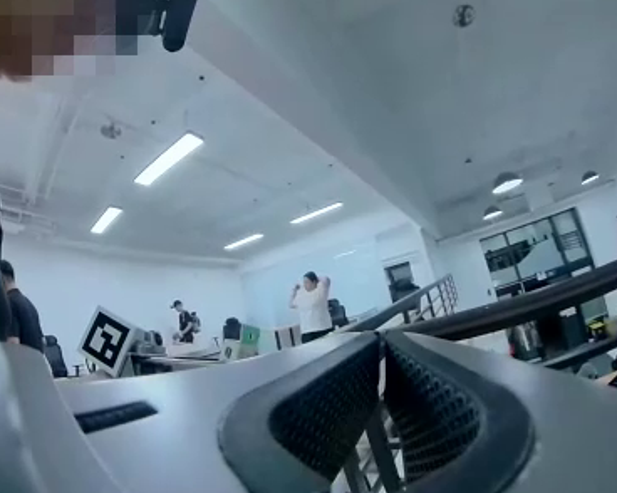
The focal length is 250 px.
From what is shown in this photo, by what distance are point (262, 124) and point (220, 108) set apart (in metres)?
0.628

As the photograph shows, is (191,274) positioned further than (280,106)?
Yes

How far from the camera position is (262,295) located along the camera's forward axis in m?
6.936

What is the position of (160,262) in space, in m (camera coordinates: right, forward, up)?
(-3.730, 6.362, -0.462)

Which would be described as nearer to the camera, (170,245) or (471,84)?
(471,84)

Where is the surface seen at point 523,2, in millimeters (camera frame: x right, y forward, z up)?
(2075, 1251, 2553)

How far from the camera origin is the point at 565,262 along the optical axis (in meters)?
4.557

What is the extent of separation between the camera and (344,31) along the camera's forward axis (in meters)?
1.971

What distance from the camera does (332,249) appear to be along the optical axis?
6.103 m

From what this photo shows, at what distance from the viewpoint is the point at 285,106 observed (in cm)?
127.3

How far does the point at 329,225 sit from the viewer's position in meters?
6.268

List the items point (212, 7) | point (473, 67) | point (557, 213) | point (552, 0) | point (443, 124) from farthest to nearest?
1. point (557, 213)
2. point (443, 124)
3. point (473, 67)
4. point (552, 0)
5. point (212, 7)

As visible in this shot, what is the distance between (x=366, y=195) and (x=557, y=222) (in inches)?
213.18

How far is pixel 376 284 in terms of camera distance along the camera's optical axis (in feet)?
17.815

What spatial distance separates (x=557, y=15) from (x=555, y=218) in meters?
5.641

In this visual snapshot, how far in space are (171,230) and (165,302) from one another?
69.28 inches

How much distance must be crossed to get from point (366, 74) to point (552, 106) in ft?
11.995

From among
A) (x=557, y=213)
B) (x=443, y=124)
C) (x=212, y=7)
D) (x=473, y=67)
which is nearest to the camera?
(x=212, y=7)

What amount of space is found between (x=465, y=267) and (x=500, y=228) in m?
1.454

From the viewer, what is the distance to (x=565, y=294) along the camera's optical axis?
47.9 cm

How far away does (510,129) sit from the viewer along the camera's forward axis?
3467mm

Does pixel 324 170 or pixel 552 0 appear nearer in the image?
pixel 552 0

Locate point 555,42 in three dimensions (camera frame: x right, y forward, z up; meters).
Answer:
(3.001, 1.563, 2.592)
